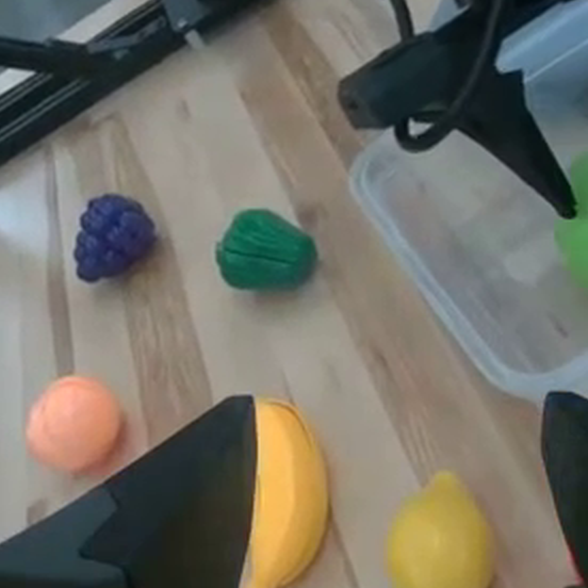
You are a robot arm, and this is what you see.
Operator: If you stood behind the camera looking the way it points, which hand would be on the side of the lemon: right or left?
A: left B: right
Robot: B: right
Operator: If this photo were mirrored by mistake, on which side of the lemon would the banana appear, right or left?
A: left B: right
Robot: B: right
